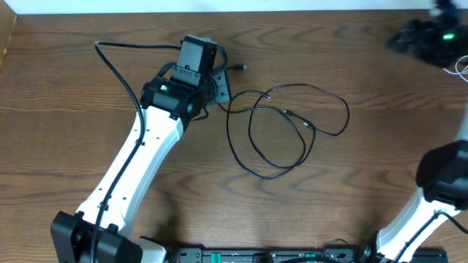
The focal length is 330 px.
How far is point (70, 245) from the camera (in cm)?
41.1
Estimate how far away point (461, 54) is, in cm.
62.2
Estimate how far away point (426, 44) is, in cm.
65.0
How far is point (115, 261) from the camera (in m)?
0.396
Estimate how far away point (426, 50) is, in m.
0.652
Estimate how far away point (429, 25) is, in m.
0.646
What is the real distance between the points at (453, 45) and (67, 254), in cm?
71.6
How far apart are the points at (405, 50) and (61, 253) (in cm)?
69.3
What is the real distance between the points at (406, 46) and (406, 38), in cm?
1.6
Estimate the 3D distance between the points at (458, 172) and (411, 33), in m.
0.316
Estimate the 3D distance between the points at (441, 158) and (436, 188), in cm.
5.0
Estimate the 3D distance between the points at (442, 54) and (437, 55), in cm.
1.0
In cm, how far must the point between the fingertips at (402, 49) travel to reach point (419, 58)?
4.5
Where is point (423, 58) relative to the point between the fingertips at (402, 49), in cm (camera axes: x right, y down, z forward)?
4.4, 2.2, -0.5
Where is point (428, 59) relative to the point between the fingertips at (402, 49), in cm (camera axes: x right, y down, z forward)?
1.4, 3.9, -7.5
